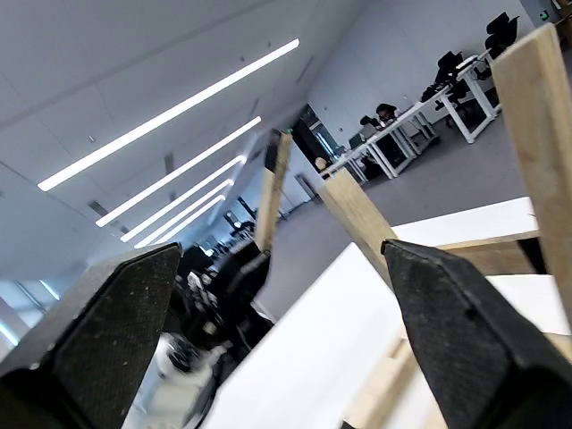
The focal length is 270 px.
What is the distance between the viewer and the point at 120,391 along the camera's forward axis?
0.209 feet

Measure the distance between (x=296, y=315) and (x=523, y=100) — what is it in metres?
0.627

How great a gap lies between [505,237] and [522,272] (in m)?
0.024

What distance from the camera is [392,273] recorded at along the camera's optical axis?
9.1cm

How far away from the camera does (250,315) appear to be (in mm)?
261

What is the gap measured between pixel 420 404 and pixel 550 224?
230 millimetres

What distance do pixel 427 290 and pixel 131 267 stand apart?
3.02 inches

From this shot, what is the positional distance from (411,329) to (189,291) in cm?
21.6

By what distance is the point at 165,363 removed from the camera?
10.48 inches

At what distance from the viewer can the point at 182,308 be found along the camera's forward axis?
0.812ft

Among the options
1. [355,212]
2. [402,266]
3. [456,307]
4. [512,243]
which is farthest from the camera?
[355,212]

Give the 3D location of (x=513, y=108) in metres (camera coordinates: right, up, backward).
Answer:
(0.107, 0.057, -0.126)

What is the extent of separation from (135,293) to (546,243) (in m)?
0.190

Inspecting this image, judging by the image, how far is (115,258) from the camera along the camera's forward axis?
7.4 centimetres

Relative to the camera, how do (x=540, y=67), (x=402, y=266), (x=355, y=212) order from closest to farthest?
(x=402, y=266) < (x=540, y=67) < (x=355, y=212)

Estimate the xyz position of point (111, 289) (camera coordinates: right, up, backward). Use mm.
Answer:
(-39, -13, -63)

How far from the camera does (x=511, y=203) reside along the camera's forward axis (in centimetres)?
43.5

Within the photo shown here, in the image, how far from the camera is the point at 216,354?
0.271 metres

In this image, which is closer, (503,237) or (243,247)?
(503,237)

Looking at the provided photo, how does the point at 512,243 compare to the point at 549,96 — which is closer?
the point at 549,96

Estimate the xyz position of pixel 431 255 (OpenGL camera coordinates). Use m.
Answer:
(0.040, -0.006, -0.072)

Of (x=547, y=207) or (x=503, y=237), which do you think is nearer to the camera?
(x=547, y=207)

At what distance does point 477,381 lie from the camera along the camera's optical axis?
0.055m
